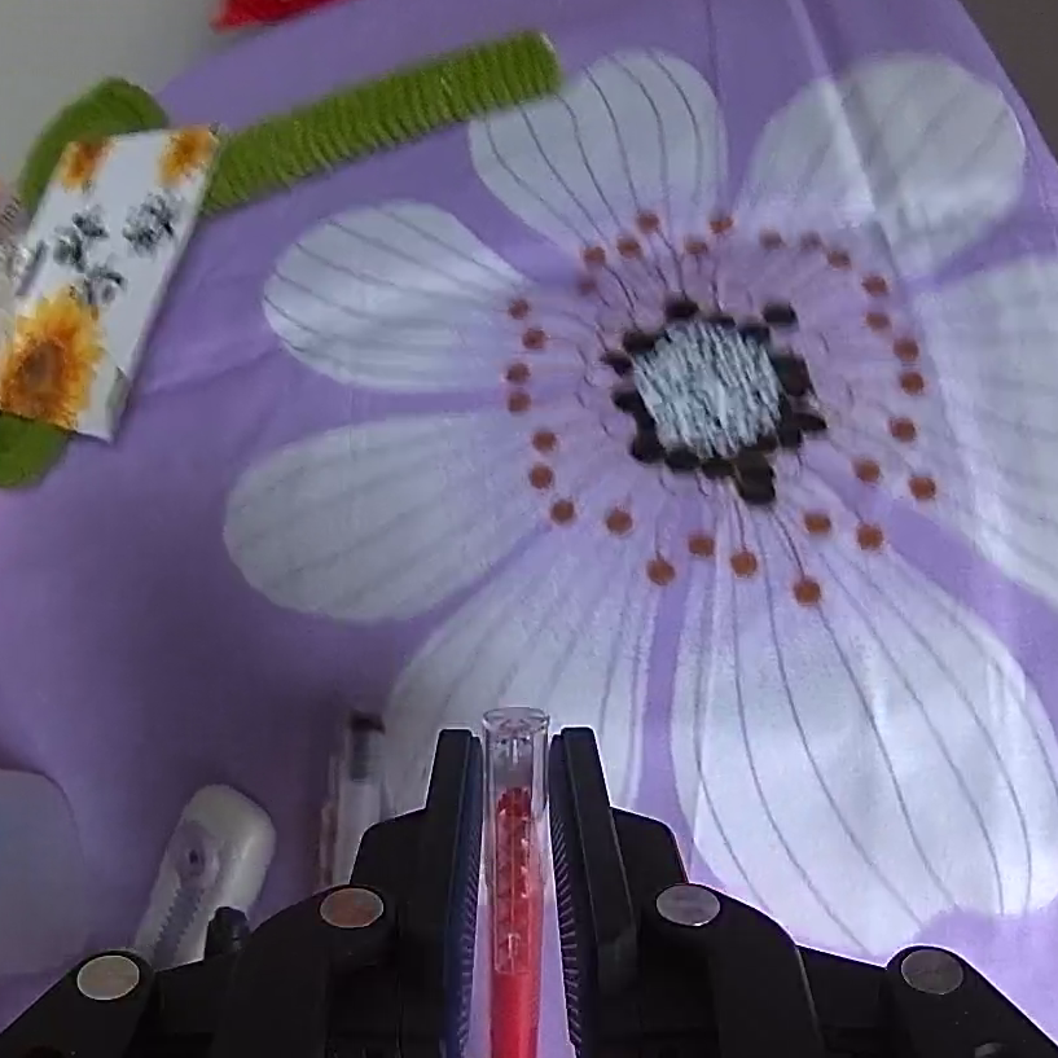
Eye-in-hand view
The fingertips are 42 millimetres off the tabletop.
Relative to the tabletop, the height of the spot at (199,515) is 0 millimetres.
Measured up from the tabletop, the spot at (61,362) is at 25 millimetres.
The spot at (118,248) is 28 millimetres above the tabletop.
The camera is 169 millimetres above the tabletop.
